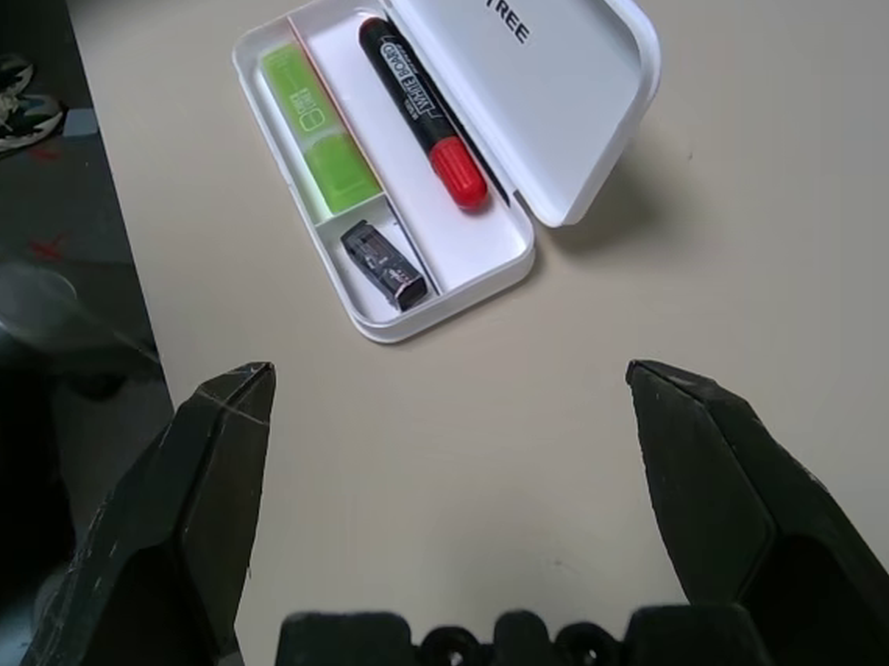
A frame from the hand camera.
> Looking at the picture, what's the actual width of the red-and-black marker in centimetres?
1.9cm
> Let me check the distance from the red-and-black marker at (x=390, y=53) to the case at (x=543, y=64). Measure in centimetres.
9.6cm
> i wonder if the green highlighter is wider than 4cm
no
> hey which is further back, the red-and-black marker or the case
the red-and-black marker
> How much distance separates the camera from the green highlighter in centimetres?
29.1cm
